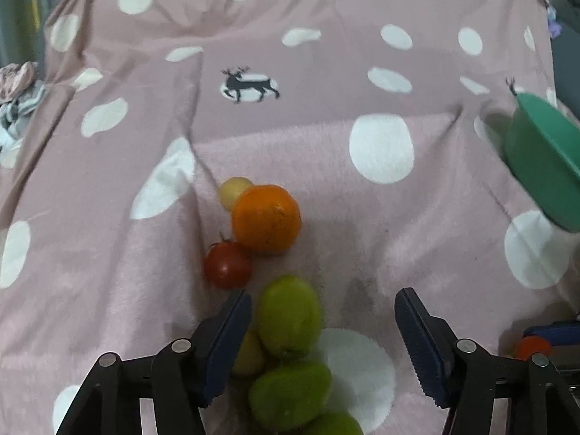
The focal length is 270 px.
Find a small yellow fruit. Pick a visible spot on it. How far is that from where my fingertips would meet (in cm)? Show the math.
Where the fingertips would meet: at (323, 291), depth ≈ 13.1 cm
Small yellow fruit: at (233, 187), depth ≈ 17.6 cm
Ahead = object depth - fingertip depth = 17.6 - 13.1 = 4.5 cm
Right of the fingertips ≈ -6.0 cm
Down from the fingertips ≈ -5.7 cm
Total distance = √(ahead² + right² + down²) = √(4.5² + (-6.0)² + (-5.7)²) = 9.4 cm
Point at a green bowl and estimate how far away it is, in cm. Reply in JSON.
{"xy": [550, 155], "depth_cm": 19.6}
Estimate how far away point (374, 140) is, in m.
0.23
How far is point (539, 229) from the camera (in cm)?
18.7
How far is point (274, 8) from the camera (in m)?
0.37
